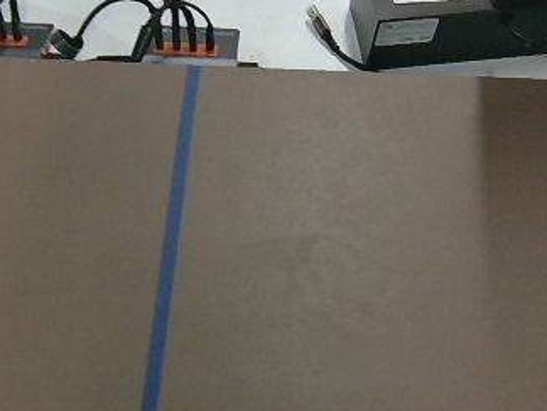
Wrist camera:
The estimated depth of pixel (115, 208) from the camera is 52.8 cm.
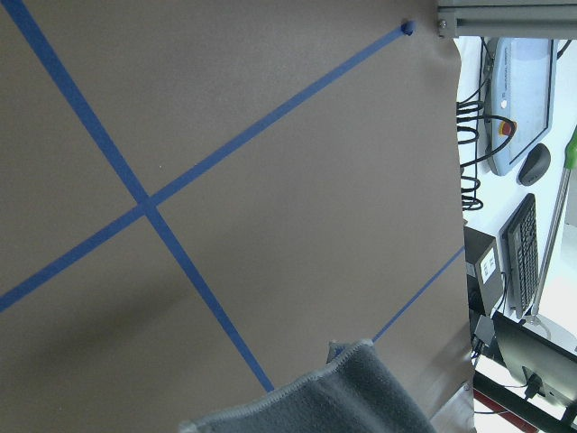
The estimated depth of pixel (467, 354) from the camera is 90.2 cm.
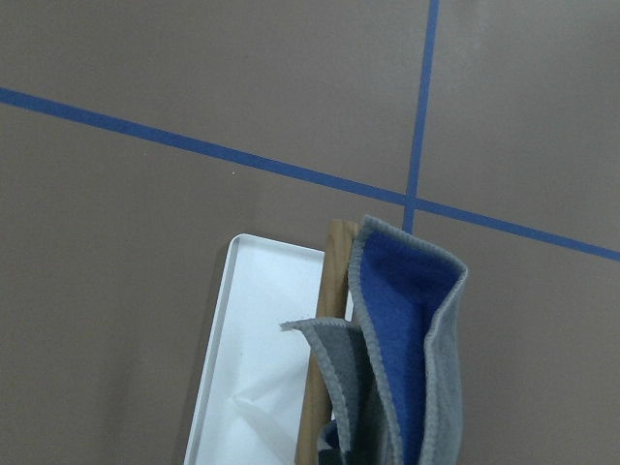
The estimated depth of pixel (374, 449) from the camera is 16.7 cm.
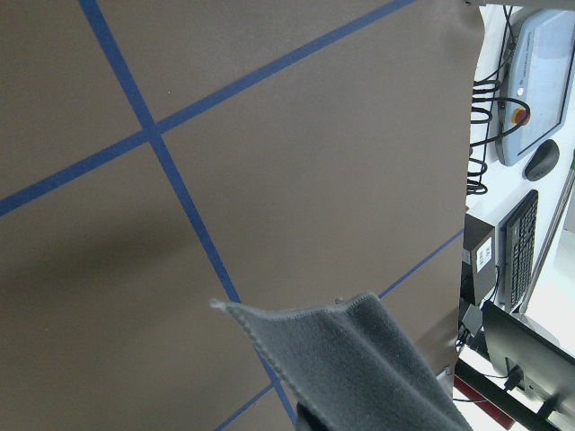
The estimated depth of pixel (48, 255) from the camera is 31.1 cm.
